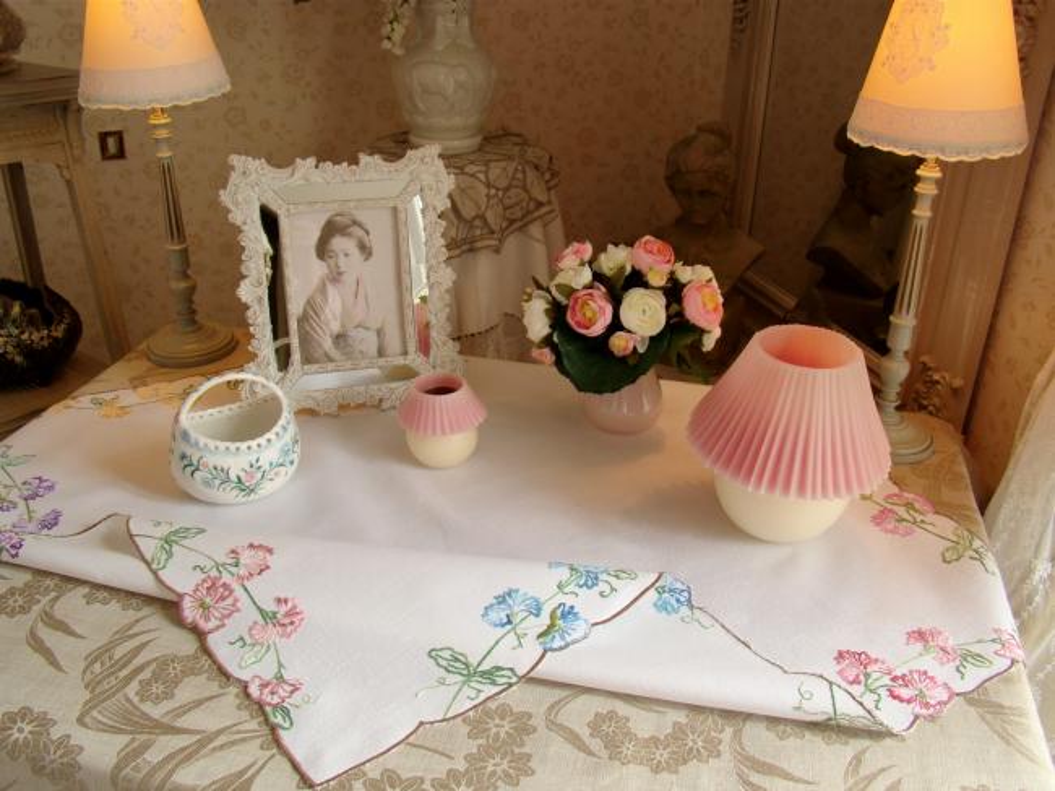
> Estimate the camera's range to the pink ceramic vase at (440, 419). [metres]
1.276
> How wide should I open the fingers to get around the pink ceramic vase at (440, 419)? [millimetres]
81
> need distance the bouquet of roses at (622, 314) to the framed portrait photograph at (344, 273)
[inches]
11.3
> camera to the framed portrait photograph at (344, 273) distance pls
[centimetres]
133.6
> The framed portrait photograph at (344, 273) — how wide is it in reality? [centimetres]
20.3
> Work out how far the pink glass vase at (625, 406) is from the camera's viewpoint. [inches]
52.3
